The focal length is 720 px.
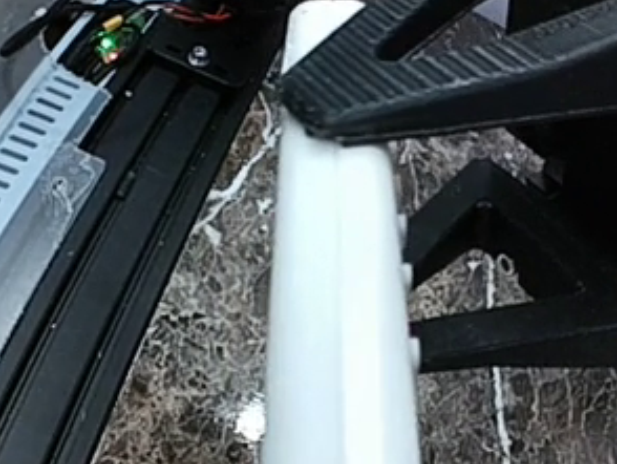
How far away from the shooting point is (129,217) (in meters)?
0.386

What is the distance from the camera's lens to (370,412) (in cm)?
6.9

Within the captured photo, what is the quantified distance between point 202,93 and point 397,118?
377 mm

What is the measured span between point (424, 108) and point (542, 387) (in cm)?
36.8

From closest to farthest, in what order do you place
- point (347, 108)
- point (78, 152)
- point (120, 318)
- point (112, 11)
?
point (347, 108) < point (120, 318) < point (78, 152) < point (112, 11)

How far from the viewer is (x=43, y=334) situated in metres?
0.337

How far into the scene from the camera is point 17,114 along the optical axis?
15.53 inches

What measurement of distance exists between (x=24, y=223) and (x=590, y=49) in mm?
323

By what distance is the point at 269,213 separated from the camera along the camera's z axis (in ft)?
1.386

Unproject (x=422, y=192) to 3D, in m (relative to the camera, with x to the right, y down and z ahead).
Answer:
(0.077, -0.027, 0.480)

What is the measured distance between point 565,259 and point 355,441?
3.71 inches

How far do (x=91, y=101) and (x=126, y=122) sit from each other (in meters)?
0.026

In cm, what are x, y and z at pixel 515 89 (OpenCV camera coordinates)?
(2.9, -2.0, 9.8)

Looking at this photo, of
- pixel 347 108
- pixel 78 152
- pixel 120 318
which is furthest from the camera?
pixel 78 152

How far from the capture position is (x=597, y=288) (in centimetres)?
14.2

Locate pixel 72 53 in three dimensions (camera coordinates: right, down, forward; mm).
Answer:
(-152, -115, 437)

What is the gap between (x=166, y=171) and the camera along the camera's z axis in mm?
414

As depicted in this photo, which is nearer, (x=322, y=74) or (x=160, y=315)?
(x=322, y=74)

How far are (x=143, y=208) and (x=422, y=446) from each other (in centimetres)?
20.0

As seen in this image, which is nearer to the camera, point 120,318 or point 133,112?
point 120,318

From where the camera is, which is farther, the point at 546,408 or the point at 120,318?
the point at 546,408

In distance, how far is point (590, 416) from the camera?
1.390ft

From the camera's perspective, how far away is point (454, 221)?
0.503 feet
